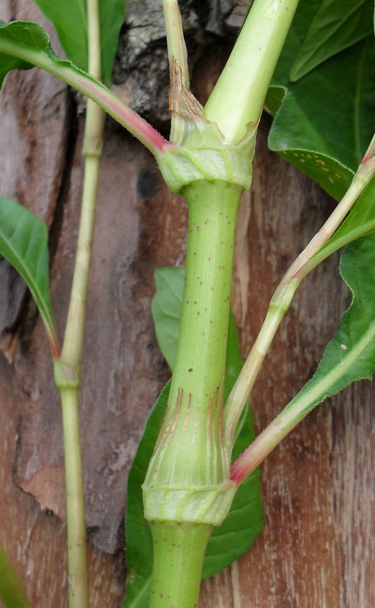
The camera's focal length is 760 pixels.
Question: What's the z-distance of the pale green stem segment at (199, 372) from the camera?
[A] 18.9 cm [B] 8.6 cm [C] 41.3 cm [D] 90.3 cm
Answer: A

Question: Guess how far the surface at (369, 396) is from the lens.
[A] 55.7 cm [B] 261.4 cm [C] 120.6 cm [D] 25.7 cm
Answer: D

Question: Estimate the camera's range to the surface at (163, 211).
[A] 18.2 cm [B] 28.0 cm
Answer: B

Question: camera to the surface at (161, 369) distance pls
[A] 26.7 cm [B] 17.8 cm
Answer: A

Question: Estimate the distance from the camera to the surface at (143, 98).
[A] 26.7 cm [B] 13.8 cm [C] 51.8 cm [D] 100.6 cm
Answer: A

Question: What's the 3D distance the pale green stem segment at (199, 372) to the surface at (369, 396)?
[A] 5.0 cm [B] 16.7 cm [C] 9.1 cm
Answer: C

